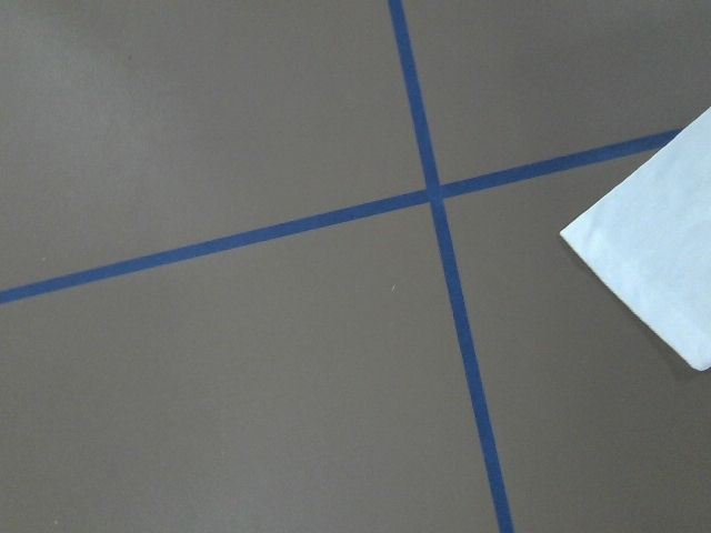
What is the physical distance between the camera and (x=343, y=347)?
0.380 meters

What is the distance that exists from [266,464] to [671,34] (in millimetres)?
420

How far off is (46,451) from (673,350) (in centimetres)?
47.3

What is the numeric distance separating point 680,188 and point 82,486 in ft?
1.617

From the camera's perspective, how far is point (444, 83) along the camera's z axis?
1.228 feet

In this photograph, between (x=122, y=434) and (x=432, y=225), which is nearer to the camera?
(x=432, y=225)

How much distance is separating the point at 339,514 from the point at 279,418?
0.082 meters

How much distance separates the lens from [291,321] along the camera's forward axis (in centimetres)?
38.5

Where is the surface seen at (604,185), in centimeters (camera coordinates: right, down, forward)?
(17.3, -5.8, 35.9)

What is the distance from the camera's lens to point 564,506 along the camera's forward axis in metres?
0.356

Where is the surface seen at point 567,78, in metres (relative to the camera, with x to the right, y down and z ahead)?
(0.148, -0.135, 0.363)

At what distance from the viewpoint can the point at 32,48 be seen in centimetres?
41.8

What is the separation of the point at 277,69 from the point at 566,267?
25.6 centimetres

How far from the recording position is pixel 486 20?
1.217 ft

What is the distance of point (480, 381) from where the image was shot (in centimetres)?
36.6

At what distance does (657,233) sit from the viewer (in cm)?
35.2

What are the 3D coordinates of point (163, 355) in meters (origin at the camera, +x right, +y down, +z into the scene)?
(-0.148, 0.066, 0.398)

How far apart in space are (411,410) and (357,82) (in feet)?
0.798

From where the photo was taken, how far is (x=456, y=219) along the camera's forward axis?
371mm

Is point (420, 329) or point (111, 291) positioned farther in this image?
point (111, 291)

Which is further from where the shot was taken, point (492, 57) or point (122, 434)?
point (122, 434)
